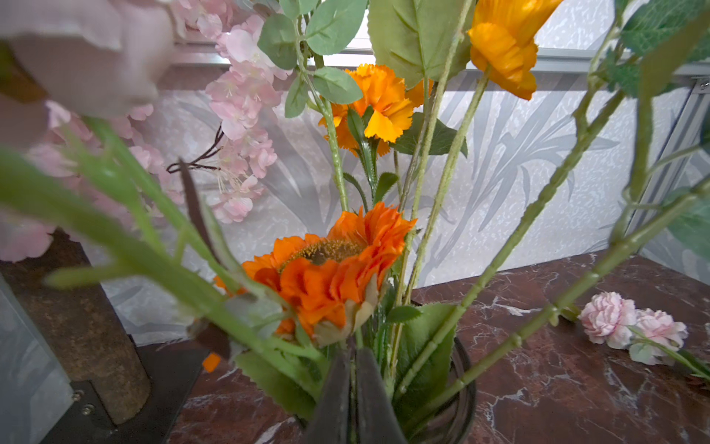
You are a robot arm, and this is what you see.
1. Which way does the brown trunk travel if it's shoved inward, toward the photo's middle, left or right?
right
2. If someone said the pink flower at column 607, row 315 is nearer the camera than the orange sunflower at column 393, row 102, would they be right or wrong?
wrong
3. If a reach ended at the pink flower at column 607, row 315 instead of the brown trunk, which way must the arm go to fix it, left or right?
left
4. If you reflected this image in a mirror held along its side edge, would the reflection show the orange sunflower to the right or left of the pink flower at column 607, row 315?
right
